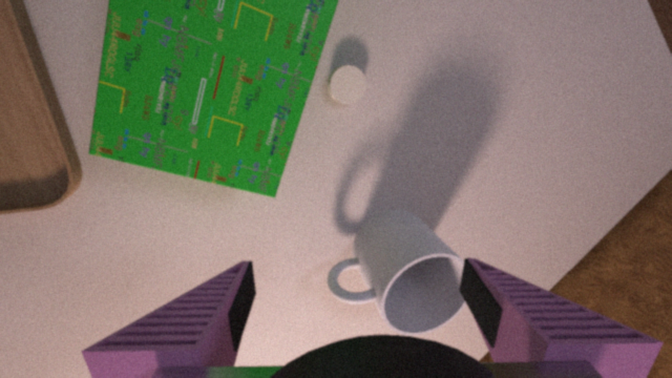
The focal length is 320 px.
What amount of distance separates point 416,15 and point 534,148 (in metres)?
0.198

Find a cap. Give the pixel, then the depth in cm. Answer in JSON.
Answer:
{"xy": [347, 84], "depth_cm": 25.9}

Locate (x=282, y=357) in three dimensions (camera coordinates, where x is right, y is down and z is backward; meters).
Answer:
(-0.062, 0.197, -0.369)

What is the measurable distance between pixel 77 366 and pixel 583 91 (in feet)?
1.911

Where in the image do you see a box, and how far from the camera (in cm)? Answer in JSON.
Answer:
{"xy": [208, 86], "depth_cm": 16.8}

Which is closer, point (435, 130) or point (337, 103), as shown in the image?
point (337, 103)

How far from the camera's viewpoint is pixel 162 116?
0.552 ft

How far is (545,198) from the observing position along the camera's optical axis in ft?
1.233

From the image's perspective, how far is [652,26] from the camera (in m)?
0.323

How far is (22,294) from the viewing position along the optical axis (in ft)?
0.886

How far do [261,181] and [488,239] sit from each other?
0.986ft

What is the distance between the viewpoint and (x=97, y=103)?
15.9 cm

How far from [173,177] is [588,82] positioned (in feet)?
1.367

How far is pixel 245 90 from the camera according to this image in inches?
6.83

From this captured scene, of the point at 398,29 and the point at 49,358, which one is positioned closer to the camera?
the point at 398,29

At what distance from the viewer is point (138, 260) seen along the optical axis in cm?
28.4

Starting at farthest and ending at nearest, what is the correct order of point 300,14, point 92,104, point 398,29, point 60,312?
1. point 60,312
2. point 398,29
3. point 92,104
4. point 300,14

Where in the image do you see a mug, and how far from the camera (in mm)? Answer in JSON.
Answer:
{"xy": [417, 287], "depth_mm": 334}

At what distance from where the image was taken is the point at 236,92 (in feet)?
0.567

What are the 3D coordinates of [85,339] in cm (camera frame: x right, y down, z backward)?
(-23.8, 14.3, -30.0)
